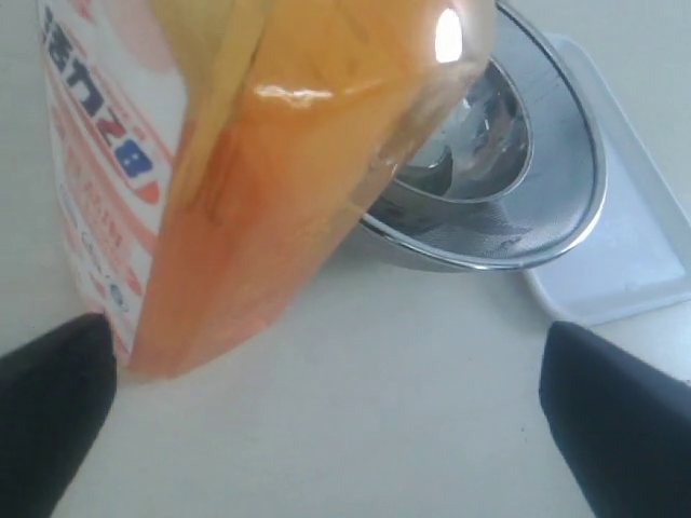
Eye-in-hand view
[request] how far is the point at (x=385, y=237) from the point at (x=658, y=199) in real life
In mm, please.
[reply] ~326mm
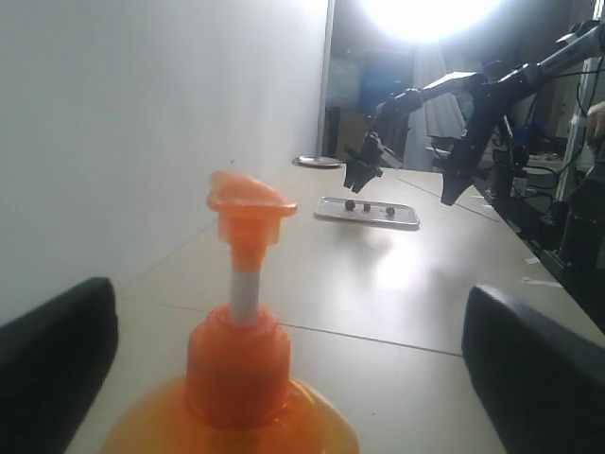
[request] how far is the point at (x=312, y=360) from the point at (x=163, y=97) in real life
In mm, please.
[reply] ~448mm
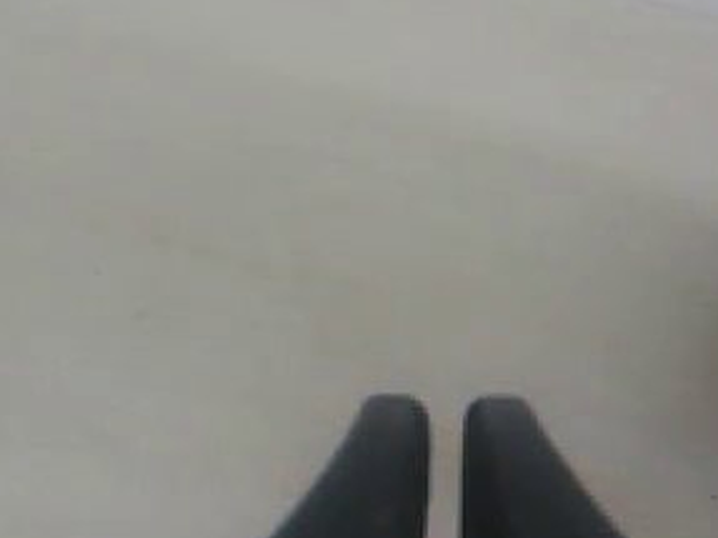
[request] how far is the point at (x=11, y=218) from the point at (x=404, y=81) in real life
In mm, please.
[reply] ~195mm
